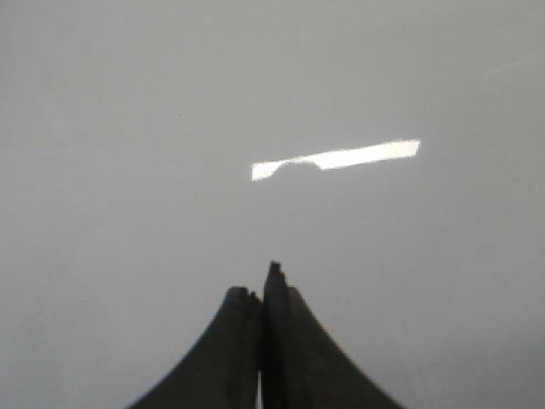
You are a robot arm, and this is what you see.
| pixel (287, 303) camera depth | 10.7 centimeters |
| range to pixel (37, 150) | 41.6 centimeters |
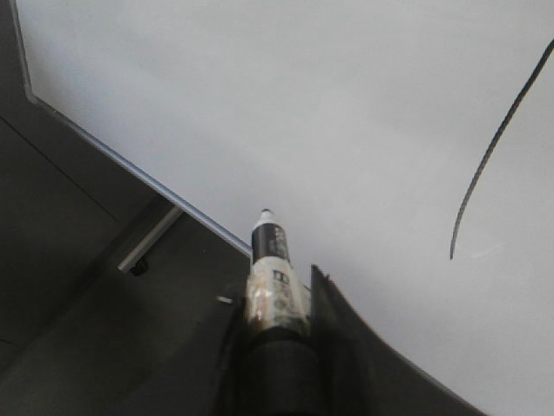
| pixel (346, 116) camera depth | 37.0 centimeters |
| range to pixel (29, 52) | 67.2 centimeters |
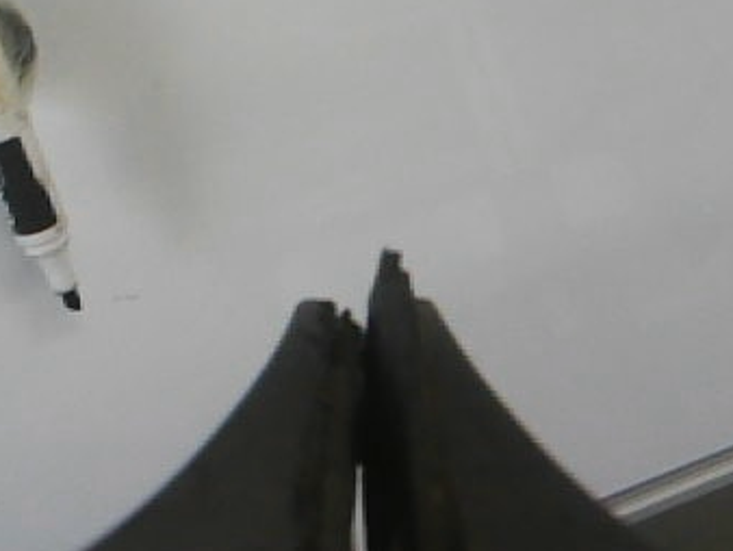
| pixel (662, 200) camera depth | 38.4 centimeters |
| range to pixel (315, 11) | 31.9 centimeters |
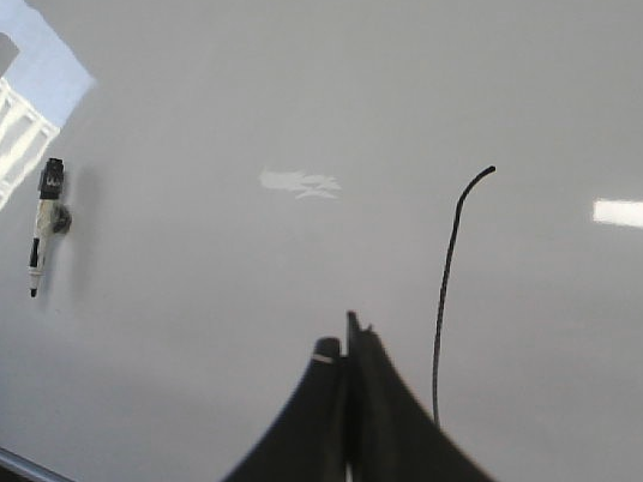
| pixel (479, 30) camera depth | 42.5 centimeters |
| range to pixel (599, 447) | 38.2 centimeters |
